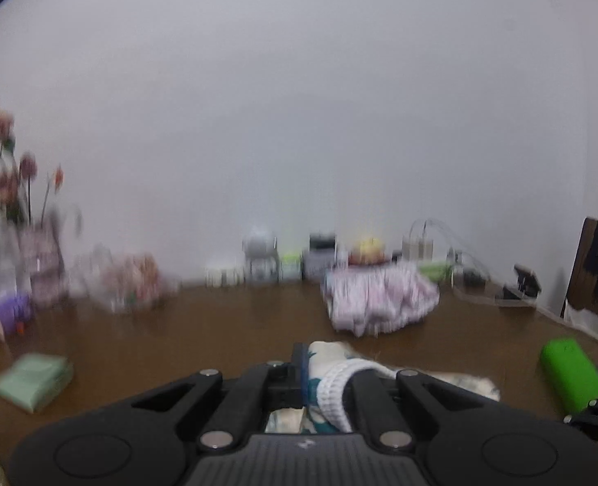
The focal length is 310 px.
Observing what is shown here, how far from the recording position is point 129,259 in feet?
2.102

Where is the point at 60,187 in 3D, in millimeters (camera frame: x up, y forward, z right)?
(196, 711, -730)

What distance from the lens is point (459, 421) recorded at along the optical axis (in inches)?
2.15

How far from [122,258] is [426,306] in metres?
0.678

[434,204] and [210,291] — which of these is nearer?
[210,291]

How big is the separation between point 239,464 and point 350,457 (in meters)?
0.022

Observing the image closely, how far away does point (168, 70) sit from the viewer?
27.06 inches

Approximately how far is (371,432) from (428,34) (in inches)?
40.53

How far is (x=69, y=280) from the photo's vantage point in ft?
2.388

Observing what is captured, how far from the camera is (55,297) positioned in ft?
2.209

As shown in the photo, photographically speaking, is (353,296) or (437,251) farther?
(437,251)

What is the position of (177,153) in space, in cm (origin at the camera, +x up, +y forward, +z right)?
(24.3, 73.8, -32.2)

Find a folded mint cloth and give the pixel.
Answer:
[32,380]

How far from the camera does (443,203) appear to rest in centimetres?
82.7

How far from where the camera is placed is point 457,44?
723 millimetres

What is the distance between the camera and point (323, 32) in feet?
2.287

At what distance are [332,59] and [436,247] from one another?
622mm

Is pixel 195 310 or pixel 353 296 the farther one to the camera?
pixel 195 310
